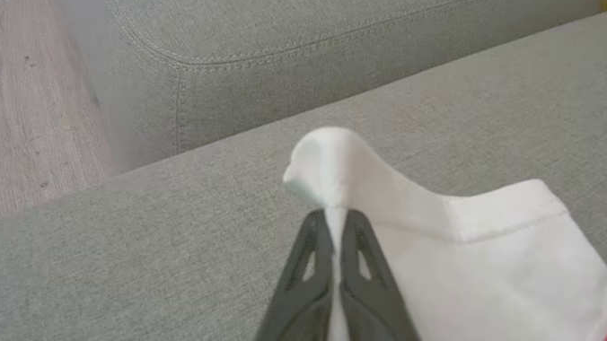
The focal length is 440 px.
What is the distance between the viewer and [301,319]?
0.073 metres

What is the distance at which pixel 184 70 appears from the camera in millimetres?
346

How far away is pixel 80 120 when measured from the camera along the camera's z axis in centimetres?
77.0

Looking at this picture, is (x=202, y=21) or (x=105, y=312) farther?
(x=202, y=21)

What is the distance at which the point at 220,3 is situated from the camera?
365 millimetres

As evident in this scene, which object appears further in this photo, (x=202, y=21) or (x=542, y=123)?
(x=202, y=21)

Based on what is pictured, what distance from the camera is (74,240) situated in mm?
193

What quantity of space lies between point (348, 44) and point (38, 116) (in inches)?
25.10

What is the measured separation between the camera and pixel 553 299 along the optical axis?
5.64 inches

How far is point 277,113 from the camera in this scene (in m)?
0.363

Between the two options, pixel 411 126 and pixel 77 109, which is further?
pixel 77 109

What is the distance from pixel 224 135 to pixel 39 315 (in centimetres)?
21.3

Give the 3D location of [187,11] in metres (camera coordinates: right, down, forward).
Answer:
(-0.092, -0.127, 0.363)

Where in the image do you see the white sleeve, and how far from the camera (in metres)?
(496,277), 0.149 metres

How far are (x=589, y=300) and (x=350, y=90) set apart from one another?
27.3cm

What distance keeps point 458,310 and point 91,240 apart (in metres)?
0.151

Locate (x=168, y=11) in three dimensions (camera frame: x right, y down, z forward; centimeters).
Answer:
(-10.9, -12.9, 36.7)

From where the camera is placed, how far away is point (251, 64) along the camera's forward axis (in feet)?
1.142
